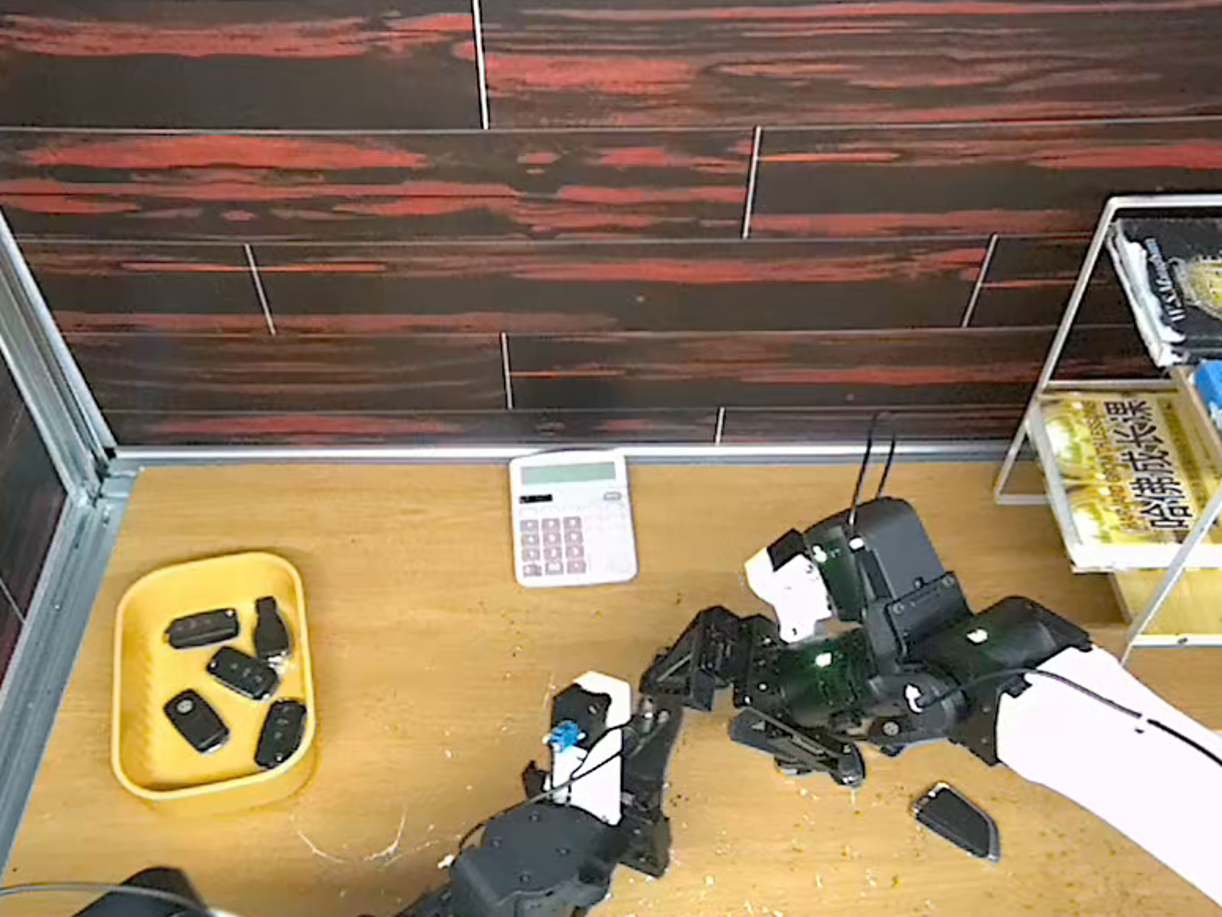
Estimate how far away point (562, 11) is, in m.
0.882
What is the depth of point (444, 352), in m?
1.156
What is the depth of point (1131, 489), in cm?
94.5
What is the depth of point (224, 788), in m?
0.925
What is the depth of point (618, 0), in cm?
87.3
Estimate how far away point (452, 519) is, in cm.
118.5
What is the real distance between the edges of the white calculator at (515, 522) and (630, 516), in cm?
11.5
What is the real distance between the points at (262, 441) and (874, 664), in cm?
85.0
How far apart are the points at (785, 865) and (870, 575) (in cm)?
37.4
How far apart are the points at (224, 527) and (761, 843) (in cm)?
61.2
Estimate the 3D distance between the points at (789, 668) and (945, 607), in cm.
11.1
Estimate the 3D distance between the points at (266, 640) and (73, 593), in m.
0.228
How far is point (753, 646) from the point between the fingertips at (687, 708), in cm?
11.0
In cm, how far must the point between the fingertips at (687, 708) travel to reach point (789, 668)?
11.8
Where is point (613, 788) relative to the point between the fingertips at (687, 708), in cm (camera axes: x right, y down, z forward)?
-5.5, 3.9, -9.8
